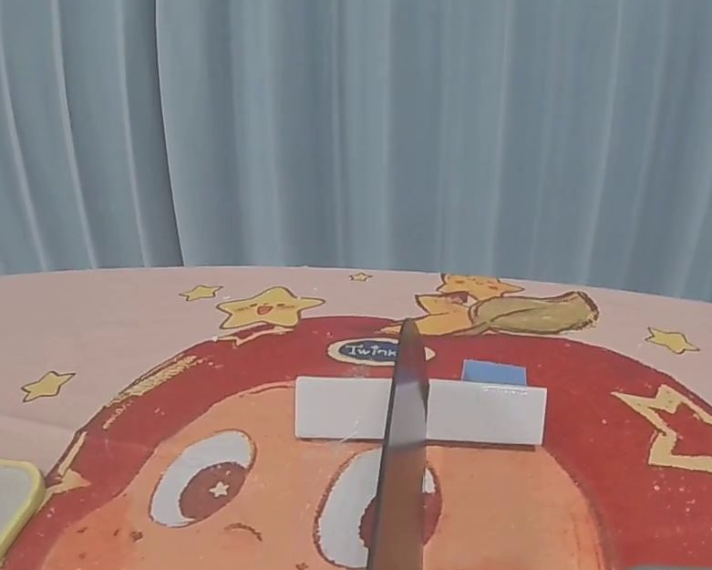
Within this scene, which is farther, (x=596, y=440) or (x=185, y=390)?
(x=185, y=390)

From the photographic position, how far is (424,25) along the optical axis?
79.9 cm

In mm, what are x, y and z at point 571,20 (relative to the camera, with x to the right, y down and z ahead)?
(339, -466, 734)

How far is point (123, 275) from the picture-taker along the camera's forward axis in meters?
0.481

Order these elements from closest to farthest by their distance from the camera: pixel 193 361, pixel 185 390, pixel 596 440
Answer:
pixel 596 440 < pixel 185 390 < pixel 193 361

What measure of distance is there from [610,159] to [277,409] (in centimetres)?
78.8

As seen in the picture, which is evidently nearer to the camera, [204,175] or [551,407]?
[551,407]

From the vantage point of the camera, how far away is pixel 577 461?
18.6cm

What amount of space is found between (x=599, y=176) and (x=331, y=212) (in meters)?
0.514

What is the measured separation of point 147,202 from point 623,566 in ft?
3.462

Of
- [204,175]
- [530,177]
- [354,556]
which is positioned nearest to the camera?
[354,556]

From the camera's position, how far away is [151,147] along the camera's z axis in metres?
0.965

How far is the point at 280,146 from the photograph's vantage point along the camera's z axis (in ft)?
3.015

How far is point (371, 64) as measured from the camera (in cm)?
84.4

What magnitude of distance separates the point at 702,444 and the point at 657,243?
2.497 ft

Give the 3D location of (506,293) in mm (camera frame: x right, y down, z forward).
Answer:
(124, 4, 386)

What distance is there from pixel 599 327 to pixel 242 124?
812mm

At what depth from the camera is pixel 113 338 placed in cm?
33.7

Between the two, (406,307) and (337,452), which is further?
(406,307)

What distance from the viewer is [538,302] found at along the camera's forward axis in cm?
36.8

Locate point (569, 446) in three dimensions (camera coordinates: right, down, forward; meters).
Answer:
(0.099, 0.072, 0.197)

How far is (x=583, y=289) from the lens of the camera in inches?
15.51

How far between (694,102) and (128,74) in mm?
1043
